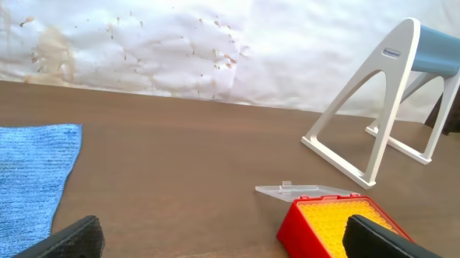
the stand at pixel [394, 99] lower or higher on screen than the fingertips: higher
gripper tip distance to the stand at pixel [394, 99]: 42.9 cm
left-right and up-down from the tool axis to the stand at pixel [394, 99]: right: 26.3 cm, down: 4.9 cm
